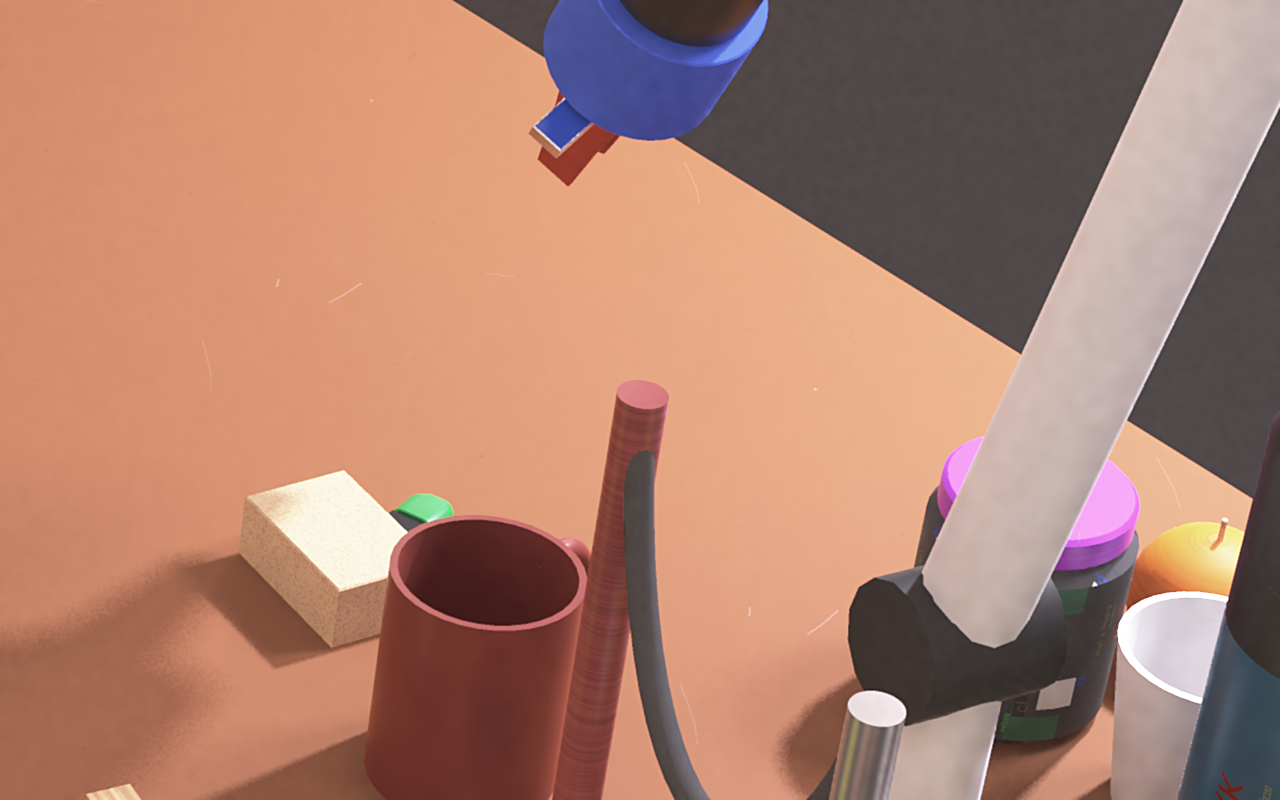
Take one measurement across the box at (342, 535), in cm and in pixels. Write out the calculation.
Physical size: about 5.5 cm
Endpoints: (281, 595), (376, 503)
Apparent size = sqrt((376 - 281)^2 + (595 - 503)^2) = 132 px
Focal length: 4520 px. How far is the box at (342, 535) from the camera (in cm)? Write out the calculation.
Distance from the camera = focal length * physical size / apparent size = 4520 * 5.5 / 132 = 188.3 cm
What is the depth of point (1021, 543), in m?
1.592
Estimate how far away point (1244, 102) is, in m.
1.446
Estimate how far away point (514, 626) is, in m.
1.677
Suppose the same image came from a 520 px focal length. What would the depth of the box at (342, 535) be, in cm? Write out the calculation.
Distance from the camera = focal length * physical size / apparent size = 520 * 5.5 / 132 = 21.7 cm
